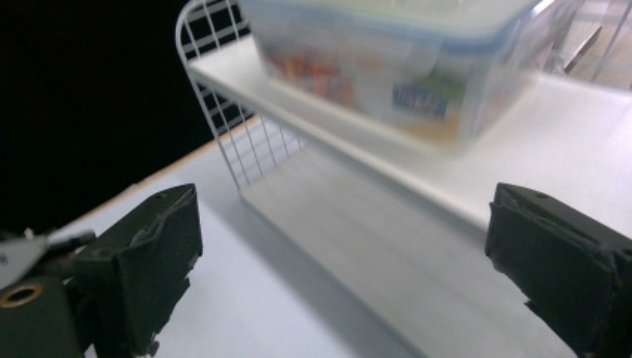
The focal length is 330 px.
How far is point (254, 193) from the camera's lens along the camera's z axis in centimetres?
45.1

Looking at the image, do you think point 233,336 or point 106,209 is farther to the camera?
point 106,209

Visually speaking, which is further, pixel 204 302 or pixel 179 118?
pixel 179 118

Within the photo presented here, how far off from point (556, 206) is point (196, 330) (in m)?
0.357

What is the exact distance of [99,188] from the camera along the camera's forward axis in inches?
45.56

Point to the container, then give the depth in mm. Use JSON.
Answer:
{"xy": [388, 60], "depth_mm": 161}

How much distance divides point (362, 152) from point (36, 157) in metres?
1.240

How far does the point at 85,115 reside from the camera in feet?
3.513

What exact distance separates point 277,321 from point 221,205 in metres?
0.196

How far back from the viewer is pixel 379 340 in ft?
1.001

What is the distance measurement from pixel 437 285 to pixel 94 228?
471 mm

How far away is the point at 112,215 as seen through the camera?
1.596 feet

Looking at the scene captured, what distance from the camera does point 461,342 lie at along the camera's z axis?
281mm

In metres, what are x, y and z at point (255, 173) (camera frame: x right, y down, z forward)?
(-0.091, -0.007, 0.495)

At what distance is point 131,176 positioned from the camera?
122.0cm

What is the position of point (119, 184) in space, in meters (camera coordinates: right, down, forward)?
(-0.727, 0.021, 1.199)

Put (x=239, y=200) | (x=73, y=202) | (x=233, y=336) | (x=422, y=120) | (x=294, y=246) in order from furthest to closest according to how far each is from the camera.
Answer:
1. (x=73, y=202)
2. (x=239, y=200)
3. (x=294, y=246)
4. (x=233, y=336)
5. (x=422, y=120)

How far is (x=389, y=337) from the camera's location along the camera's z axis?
0.305 meters
